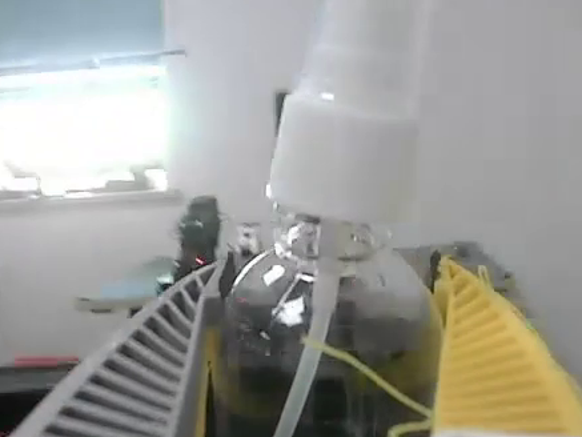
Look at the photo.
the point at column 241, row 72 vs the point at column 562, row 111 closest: The point at column 562, row 111
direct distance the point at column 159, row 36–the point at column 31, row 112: 52cm
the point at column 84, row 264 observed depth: 197cm
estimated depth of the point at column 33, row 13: 205cm
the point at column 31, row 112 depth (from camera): 208cm
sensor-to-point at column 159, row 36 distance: 197cm
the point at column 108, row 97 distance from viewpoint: 202cm
